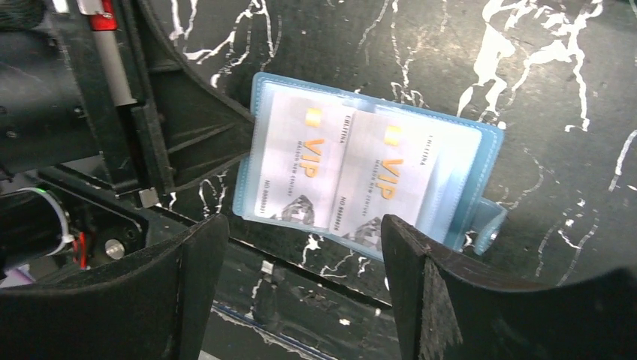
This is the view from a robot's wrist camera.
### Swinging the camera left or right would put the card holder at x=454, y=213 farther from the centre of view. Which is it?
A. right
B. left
B. left

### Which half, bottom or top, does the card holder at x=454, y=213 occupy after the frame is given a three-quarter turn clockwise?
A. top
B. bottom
A. top

